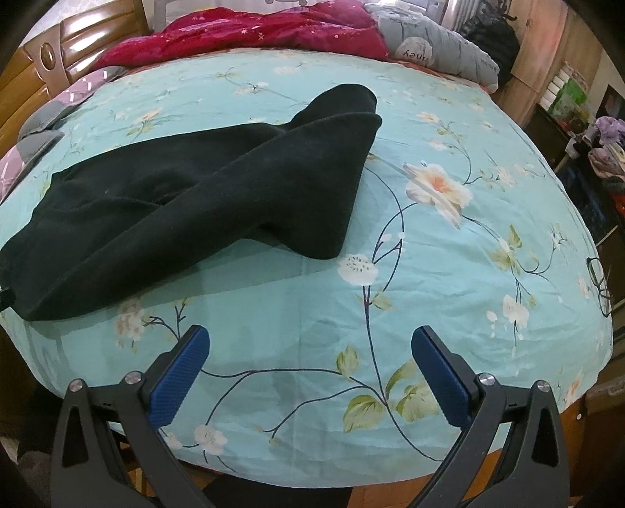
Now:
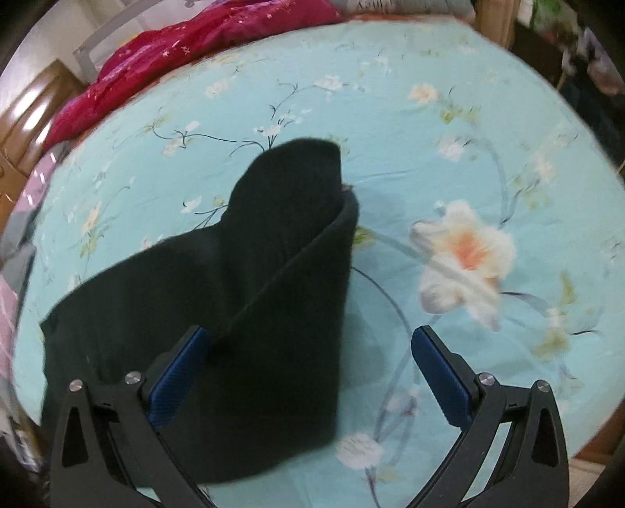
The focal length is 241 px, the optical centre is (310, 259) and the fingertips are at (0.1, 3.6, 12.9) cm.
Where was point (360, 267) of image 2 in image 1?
[369, 168]
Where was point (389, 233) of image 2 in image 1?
[389, 161]
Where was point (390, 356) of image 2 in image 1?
[385, 211]
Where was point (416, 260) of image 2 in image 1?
[405, 176]
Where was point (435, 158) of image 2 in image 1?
[426, 145]
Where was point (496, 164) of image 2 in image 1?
[468, 161]
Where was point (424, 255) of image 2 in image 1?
[410, 175]
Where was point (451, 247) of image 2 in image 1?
[428, 179]
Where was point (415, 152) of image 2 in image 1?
[413, 139]
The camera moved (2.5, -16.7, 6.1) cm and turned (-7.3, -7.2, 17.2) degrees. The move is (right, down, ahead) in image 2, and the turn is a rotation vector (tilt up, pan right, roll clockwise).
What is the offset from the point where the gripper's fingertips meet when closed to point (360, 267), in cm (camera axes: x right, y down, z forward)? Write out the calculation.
Match in image 1: (369, 168)
Lens distortion: too large to triangulate
Depth by eye ≈ 17.8 cm
Right of the camera = (x − centre x) × depth ÷ focal length = (360 − 310) × 17.8 ÷ 241 = 3.7 cm
Down from the camera = (y − centre y) × depth ÷ focal length = (267 − 259) × 17.8 ÷ 241 = 0.6 cm
Offset = (right, down, depth) − fingertips = (3.7, 0.6, 17.8) − (0.1, 3.6, 12.9) = (3.6, -3.0, 4.9) cm
Is that point where the fingertips would close? no
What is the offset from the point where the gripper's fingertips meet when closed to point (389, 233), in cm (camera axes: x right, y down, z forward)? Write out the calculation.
Match in image 1: (389, 161)
Lens distortion: too large to triangulate
Depth by eye ≈ 18.4 cm
Right of the camera ≈ 6.3 cm
Down from the camera ≈ -2.1 cm
Offset = (right, down, depth) − fingertips = (6.3, -2.1, 18.4) − (0.1, 3.6, 12.9) = (6.2, -5.7, 5.5) cm
Is that point where the fingertips would close? no
